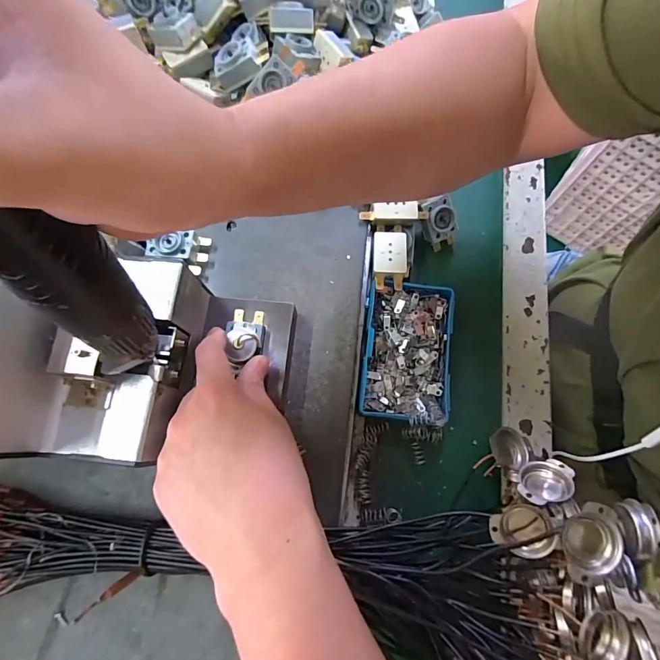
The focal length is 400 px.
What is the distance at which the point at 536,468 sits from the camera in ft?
0.801

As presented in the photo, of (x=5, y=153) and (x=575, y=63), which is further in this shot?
(x=575, y=63)

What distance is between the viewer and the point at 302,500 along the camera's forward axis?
19.2cm

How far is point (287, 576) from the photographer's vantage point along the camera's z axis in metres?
0.171

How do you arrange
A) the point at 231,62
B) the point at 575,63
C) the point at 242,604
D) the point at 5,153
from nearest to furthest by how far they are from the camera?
1. the point at 5,153
2. the point at 242,604
3. the point at 575,63
4. the point at 231,62

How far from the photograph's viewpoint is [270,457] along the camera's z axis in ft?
0.672

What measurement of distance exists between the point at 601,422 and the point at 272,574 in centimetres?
29.3

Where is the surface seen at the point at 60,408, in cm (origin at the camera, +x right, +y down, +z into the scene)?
(-15.7, 4.6, 23.4)

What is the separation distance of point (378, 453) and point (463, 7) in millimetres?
512

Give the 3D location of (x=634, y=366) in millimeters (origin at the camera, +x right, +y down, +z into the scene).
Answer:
(215, 26, 284)

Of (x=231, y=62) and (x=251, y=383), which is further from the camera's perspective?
(x=231, y=62)

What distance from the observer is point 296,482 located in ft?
0.653

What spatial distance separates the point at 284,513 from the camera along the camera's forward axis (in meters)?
0.185

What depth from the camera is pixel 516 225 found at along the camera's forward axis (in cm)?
38.1

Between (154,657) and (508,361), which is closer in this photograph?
(154,657)

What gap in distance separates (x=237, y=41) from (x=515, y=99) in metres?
0.246

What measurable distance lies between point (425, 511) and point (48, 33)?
33.8 cm

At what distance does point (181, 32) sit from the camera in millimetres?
339

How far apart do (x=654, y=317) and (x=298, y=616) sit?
29.1 cm

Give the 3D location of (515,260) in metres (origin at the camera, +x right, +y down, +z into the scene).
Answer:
(0.171, -0.064, 0.372)

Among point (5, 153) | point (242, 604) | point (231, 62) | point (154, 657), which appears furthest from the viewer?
point (231, 62)

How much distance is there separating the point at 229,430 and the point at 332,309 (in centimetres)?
14.9

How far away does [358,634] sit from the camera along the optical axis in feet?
0.545
